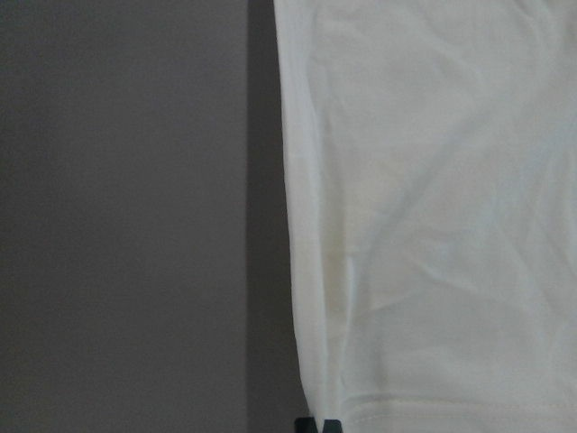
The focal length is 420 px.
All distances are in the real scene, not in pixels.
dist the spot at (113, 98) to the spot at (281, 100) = 2.8 in
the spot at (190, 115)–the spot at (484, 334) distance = 6.8 in
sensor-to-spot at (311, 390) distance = 6.4 in
